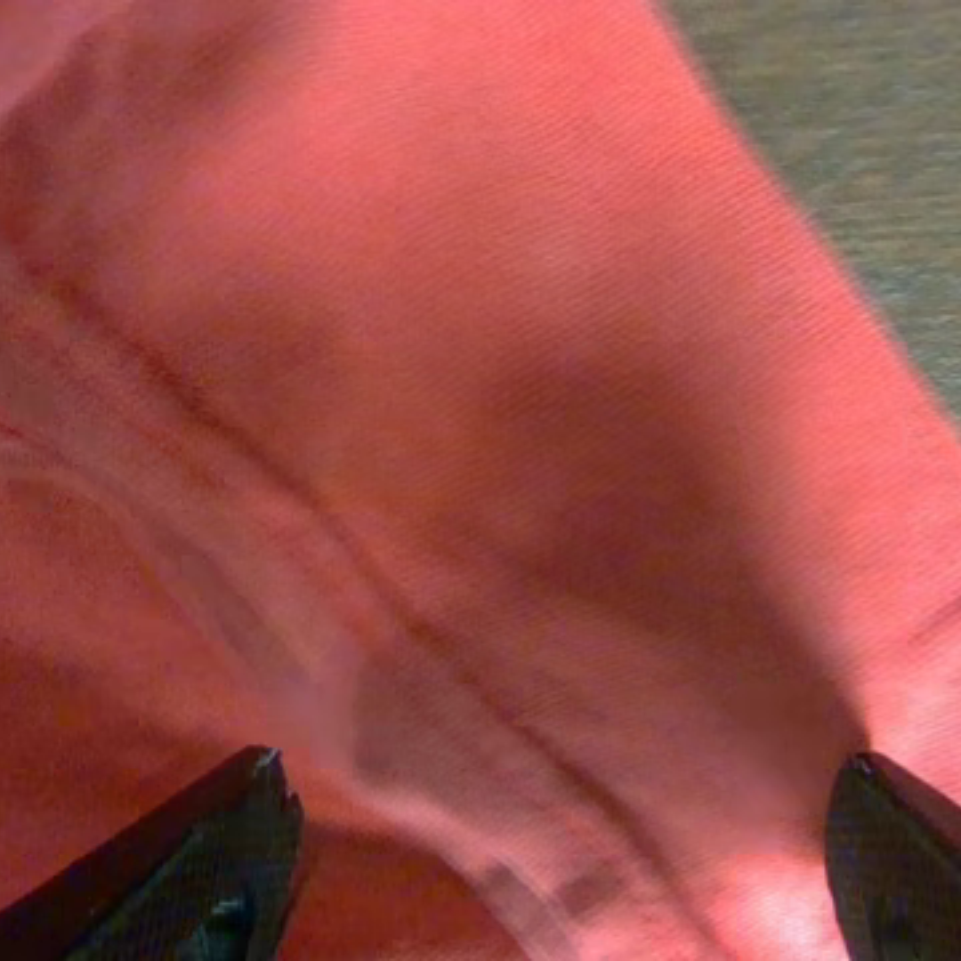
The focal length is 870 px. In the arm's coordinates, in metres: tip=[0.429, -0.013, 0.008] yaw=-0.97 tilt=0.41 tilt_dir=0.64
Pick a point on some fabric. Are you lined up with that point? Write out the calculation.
Fabric: pixel (327, 412)
Where the gripper would land: (558, 756)
Error right in the image: about -0.029 m
Error up in the image: about 0.042 m
Image right, in the arm's axes = (cos(yaw), sin(yaw)) = (cos(-0.97), sin(-0.97)) = (0.565, -0.825)
Image up, in the arm's axes = (-sin(yaw), cos(yaw)) = (0.825, 0.565)
Move = error right * image right + error up * image up = -0.029 * (0.565, -0.825) + 0.042 * (0.825, 0.565) = (0.018, 0.048) m
New position = tip + move = (0.429, -0.013) + (0.018, 0.048) = (0.447, 0.035) m
Distance to move = sqrt(0.018^2 + 0.048^2) = 0.051 m
Lined up (within 0.02 m)? 0.051 >= 0.02, so no
